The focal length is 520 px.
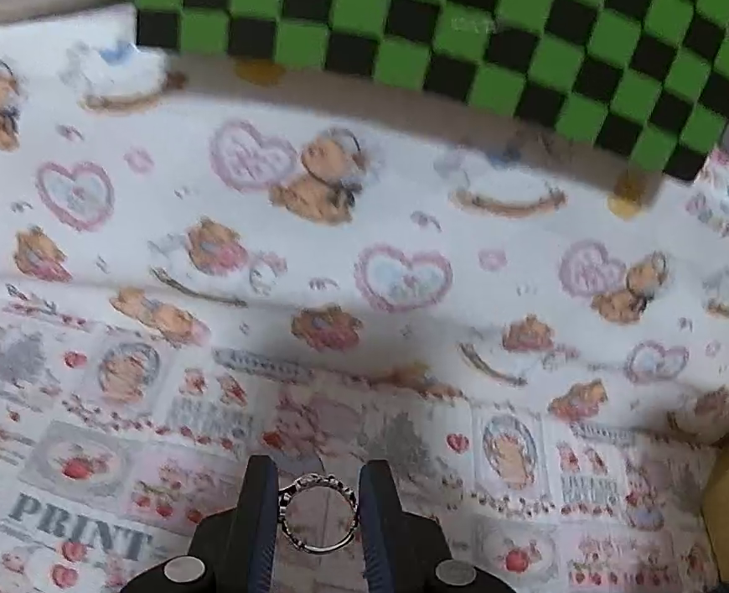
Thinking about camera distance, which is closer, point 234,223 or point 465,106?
point 465,106

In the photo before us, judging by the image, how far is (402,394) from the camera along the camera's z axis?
0.753 ft

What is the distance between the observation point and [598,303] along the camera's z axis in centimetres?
19.6

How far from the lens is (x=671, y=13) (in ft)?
0.342

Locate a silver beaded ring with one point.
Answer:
[317, 515]

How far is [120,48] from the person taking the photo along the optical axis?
0.140 meters

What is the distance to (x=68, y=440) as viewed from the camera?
0.554 feet

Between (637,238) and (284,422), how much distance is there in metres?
0.158

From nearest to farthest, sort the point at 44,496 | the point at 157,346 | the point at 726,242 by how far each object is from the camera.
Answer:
the point at 44,496, the point at 726,242, the point at 157,346

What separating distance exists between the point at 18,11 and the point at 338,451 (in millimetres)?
212

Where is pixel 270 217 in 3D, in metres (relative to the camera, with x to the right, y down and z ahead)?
(-0.033, -0.028, 0.180)

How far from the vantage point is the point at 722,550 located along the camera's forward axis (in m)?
0.192

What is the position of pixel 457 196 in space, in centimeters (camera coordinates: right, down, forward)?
(3.2, -3.4, 17.1)

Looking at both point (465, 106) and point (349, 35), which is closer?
point (349, 35)

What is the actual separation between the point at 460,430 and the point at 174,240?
14.6 cm

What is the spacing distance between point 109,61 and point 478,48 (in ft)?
0.376

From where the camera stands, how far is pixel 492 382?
0.231 m

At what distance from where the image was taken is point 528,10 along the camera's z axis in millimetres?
111
